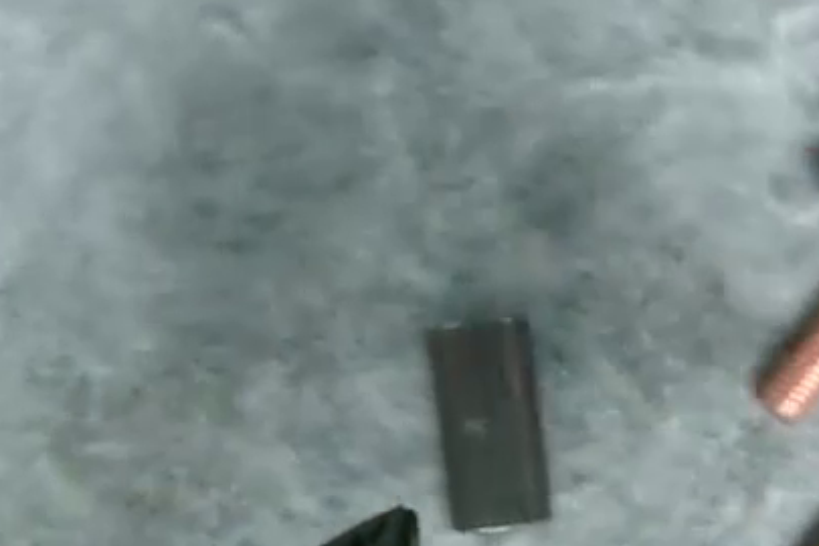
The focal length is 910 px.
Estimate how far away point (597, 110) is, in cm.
15.8
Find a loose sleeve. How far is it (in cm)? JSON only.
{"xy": [490, 423], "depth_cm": 14.5}
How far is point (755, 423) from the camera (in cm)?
15.8
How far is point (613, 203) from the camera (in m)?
0.16
